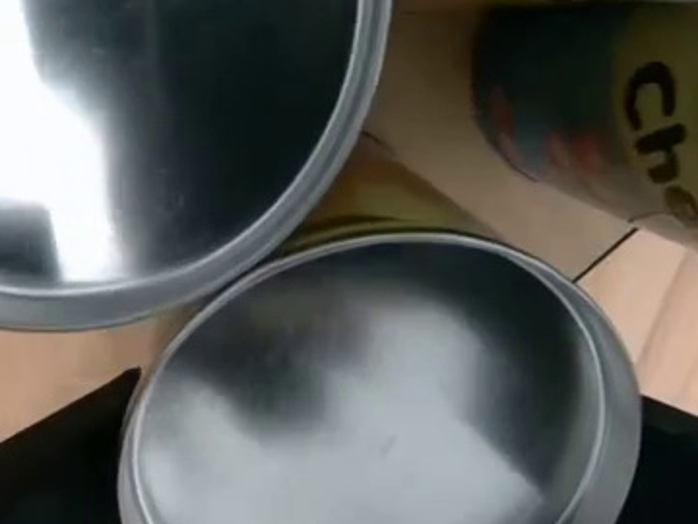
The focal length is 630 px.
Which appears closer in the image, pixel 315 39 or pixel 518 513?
pixel 315 39

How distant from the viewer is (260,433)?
0.088 metres

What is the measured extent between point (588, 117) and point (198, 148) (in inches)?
3.19

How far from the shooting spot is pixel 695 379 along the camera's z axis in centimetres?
28.1

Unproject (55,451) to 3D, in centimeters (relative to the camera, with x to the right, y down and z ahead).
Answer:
(-3.4, 2.2, 6.9)

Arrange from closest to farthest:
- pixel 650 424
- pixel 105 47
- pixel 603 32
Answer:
pixel 105 47
pixel 650 424
pixel 603 32

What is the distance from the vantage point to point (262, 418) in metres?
0.087

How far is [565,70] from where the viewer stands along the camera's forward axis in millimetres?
129

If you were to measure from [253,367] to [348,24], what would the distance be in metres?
0.045

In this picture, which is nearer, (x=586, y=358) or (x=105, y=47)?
(x=105, y=47)

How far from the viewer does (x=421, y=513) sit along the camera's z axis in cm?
9.4

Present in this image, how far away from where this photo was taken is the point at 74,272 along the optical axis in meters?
0.074

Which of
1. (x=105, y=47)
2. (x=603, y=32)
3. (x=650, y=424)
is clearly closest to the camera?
(x=105, y=47)

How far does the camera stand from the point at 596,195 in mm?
134

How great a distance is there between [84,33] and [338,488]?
0.069m

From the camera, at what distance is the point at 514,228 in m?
0.196

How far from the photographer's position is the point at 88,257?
74 millimetres

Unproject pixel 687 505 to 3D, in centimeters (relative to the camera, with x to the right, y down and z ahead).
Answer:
(4.1, 2.9, 7.7)

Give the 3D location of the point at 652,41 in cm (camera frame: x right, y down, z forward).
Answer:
(4.8, -3.5, 10.5)

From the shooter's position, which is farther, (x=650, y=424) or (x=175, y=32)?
(x=650, y=424)

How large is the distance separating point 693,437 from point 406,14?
0.125 metres

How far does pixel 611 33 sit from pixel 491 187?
7.7 centimetres

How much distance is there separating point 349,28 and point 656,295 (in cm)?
22.8
